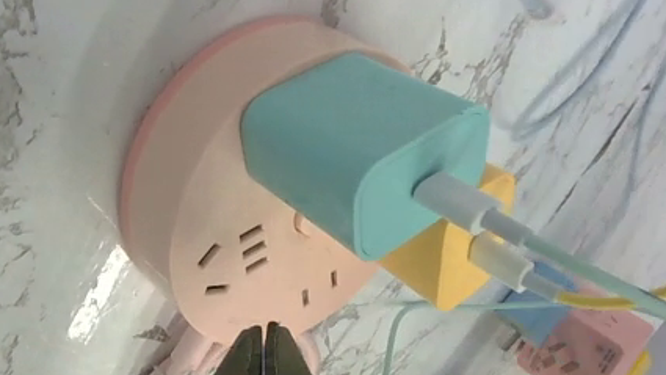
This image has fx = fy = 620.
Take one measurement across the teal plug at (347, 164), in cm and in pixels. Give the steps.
Physical size ≈ 4.1 cm
Opposite edges: (309, 217), (412, 77)
Size in the image = √((412 - 309)² + (217 - 77)²) = 174 px
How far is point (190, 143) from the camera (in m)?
0.154
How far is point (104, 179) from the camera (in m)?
0.171
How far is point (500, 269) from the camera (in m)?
0.153
